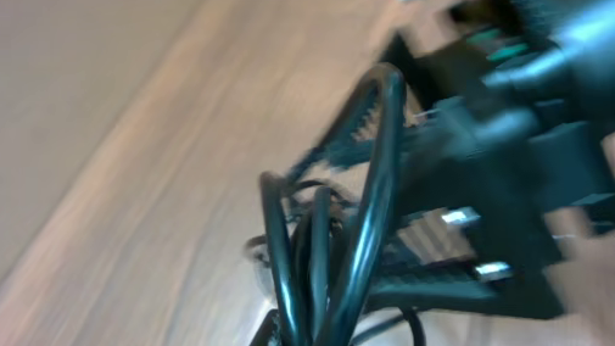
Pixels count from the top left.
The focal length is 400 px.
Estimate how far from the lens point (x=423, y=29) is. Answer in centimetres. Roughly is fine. About 62 cm.
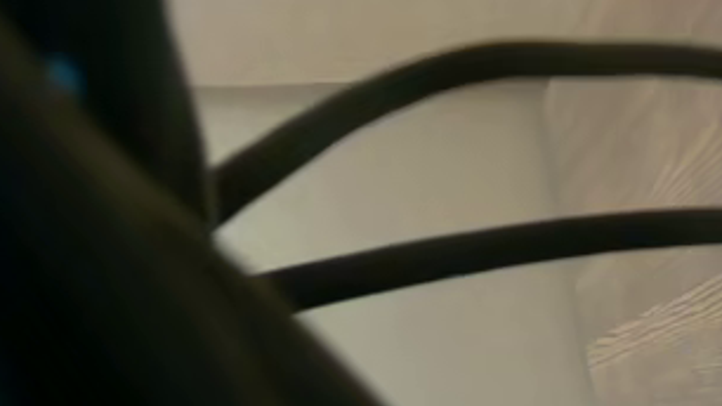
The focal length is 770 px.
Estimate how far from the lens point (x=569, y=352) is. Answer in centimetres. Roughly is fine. About 100 cm.
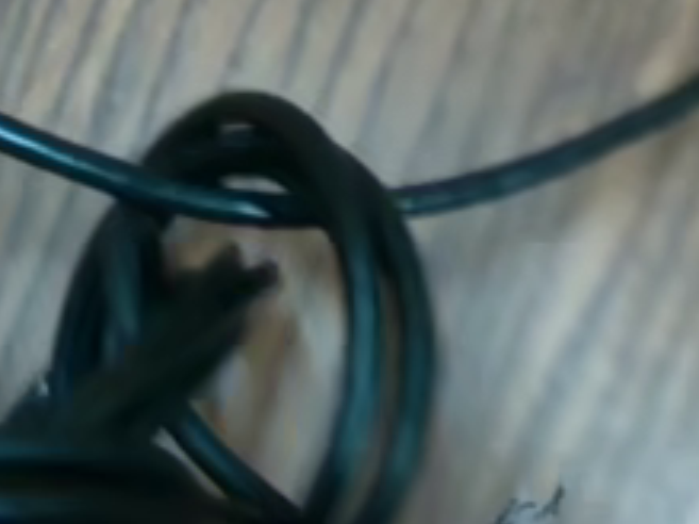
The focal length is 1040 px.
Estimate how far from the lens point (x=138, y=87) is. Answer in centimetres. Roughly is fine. About 18 cm.
